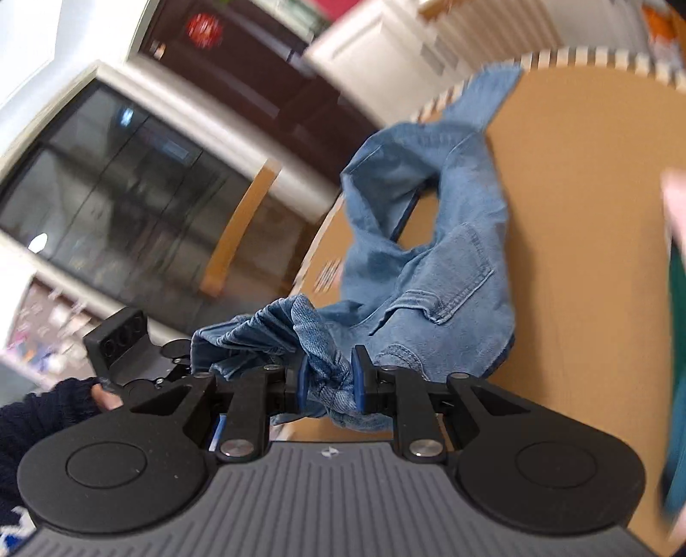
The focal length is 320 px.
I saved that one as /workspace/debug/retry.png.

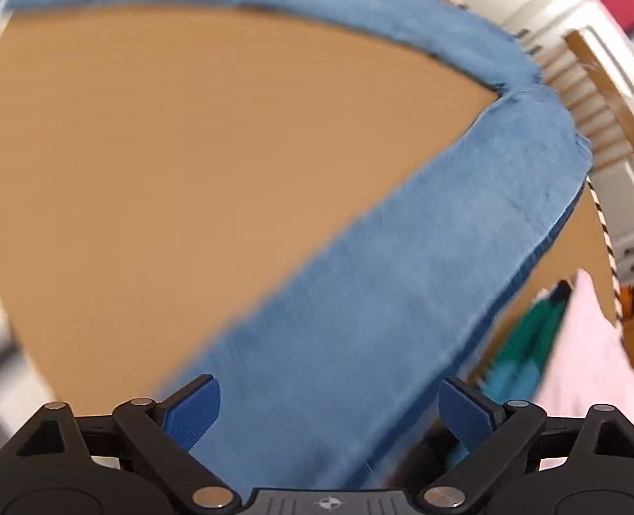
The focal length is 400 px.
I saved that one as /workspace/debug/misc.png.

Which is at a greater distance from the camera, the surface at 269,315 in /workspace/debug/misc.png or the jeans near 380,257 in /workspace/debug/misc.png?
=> The jeans near 380,257 in /workspace/debug/misc.png
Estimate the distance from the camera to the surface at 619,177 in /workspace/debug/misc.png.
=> 1.02 meters
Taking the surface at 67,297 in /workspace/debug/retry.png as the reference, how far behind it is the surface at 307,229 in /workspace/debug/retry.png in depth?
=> 1.27 meters
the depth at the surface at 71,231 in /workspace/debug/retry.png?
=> 1.40 meters
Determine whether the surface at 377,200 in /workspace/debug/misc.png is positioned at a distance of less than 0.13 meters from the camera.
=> No
